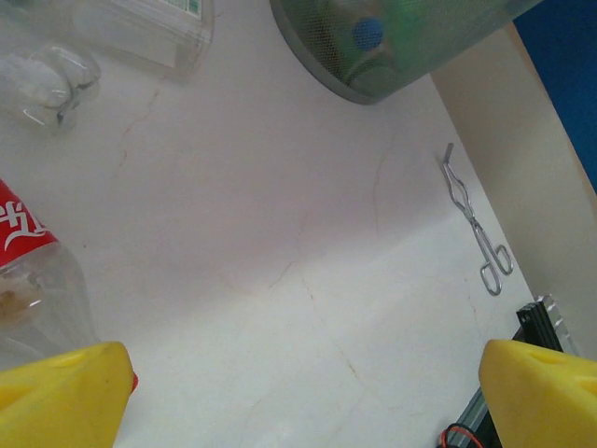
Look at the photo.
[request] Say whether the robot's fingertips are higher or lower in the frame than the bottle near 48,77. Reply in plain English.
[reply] The robot's fingertips are lower in the frame.
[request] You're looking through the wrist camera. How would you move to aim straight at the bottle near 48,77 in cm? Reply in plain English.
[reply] Aligning the claw with the bottle near 48,77 in the end effector's frame takes 14 cm left and 6 cm up.
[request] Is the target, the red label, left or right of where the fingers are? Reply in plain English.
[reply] In this image, the red label sits on the gripper's left.
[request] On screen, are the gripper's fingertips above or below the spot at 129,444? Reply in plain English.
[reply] The gripper's fingertips appear above the spot at 129,444 in the picture.
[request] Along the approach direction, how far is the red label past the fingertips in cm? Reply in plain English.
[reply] The red label lies ahead of the gripper tips, along the gripper axis, by 8 cm.
